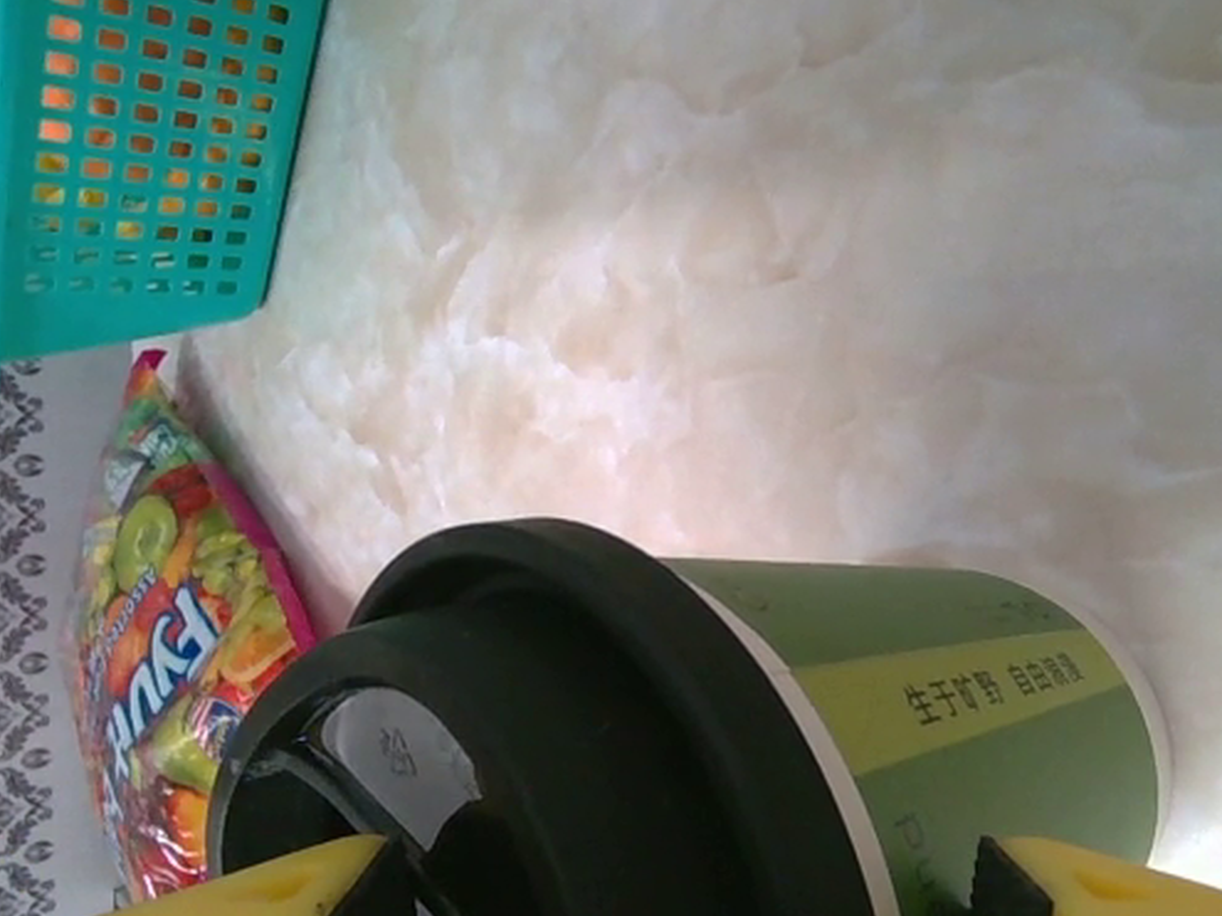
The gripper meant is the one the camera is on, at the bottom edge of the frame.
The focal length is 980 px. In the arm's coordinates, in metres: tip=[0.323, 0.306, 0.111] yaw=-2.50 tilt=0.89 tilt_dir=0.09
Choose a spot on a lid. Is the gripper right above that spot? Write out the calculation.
Lid: pixel (645, 909)
Going straight down, the gripper lands at: (698, 886)
Gap right in the picture ≈ 0.013 m (measured parallel to the ground, though from here the point appears left of the landing spot)
Gap up in the picture ≈ 0.008 m (measured parallel to the ground, though from here the point appears below the landing spot)
Picture right, in the arm's axes = (cos(yaw), sin(yaw)) = (cos(-2.50), sin(-2.50)) = (-0.801, -0.598)
Picture up, in the arm's axes = (-sin(yaw), cos(yaw)) = (0.598, -0.801)
Move = gap right × picture right + gap up × picture up = 0.013 × (-0.801, -0.598) + 0.008 × (0.598, -0.801) = (-0.006, -0.014) m
Target = tip + move = (0.323, 0.306) + (-0.006, -0.014) = (0.317, 0.292) m
Length of the move = √((-0.006)² + (-0.014)²) = 0.015 m
Lined up (within 0.02 m)? 0.015 < 0.02, so yes
